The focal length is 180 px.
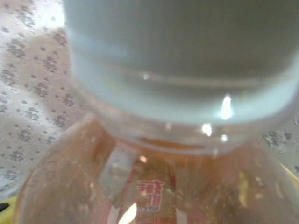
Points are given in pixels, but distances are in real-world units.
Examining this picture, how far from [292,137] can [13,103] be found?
0.67 metres

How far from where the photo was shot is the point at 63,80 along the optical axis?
1.876 feet

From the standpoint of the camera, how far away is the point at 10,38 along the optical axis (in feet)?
1.50

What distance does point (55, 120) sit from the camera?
2.048ft

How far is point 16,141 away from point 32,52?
30.2 cm

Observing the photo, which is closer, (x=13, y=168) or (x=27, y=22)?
(x=27, y=22)

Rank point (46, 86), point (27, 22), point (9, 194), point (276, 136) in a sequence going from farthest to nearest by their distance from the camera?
point (9, 194) > point (46, 86) > point (27, 22) > point (276, 136)

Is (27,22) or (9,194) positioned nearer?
(27,22)

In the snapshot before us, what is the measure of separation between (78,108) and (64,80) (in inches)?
4.40

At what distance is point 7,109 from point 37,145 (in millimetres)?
165

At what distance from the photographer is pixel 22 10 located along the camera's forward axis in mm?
443

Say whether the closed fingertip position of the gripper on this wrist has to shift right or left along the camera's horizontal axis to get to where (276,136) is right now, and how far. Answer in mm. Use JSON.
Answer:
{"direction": "right", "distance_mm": 195}

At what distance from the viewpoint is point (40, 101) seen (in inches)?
22.40

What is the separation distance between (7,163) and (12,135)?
0.386ft

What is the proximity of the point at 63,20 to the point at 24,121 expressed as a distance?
0.34 metres

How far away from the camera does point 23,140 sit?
1.979ft

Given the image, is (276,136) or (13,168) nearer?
(276,136)

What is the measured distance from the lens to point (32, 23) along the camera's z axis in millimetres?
464

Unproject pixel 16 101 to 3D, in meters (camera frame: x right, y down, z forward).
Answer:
(-0.397, -0.032, 0.535)

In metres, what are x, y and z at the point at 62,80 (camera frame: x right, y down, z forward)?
(-0.276, -0.098, 0.570)

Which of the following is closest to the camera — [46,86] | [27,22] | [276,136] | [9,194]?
[276,136]

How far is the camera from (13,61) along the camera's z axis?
48.4cm

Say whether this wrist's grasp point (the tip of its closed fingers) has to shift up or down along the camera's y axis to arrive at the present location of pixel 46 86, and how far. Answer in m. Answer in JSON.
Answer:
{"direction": "up", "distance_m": 0.116}

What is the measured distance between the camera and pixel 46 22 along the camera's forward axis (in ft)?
1.56

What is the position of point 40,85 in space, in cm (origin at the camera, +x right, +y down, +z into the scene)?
(-33.1, -8.2, 54.5)

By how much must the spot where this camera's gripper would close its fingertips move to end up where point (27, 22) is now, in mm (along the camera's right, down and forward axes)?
(-314, -263, 364)

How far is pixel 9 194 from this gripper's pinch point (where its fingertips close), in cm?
76.1
